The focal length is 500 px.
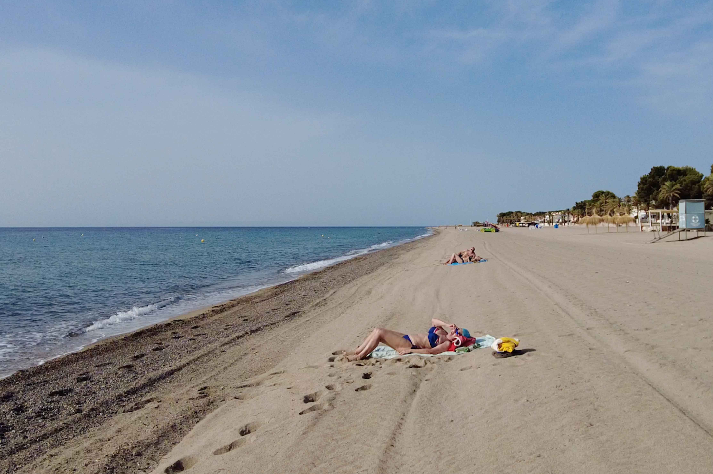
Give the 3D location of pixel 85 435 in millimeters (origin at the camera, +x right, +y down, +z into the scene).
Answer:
(-3217, 2353, 5866)

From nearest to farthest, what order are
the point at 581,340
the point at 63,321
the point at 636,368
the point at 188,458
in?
the point at 188,458 → the point at 636,368 → the point at 581,340 → the point at 63,321

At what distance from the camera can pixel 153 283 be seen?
24344 millimetres

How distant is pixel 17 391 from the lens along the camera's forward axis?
7.96m

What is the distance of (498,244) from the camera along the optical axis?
40.3 metres

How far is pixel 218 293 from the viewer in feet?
68.7

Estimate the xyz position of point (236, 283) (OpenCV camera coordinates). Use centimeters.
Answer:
(-592, 232, 2447)

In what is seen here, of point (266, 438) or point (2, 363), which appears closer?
point (266, 438)

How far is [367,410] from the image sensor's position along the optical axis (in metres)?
5.40

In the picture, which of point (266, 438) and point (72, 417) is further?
point (72, 417)

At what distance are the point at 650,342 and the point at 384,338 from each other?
3.79m

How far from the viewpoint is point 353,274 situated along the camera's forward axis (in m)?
24.5

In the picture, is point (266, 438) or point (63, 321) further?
point (63, 321)

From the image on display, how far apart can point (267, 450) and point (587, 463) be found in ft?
8.88

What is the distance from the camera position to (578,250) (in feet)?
90.5

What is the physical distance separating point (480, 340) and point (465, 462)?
3.94 meters

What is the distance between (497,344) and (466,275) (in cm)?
1148

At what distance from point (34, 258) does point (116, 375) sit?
40836mm

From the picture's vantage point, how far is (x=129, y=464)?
483cm

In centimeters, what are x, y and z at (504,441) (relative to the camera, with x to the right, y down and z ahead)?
(128, 179, 440)

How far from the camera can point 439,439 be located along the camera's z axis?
15.0 ft

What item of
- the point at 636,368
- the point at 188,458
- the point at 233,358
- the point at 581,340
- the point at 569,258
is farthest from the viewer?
the point at 569,258

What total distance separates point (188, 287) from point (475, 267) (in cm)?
1293
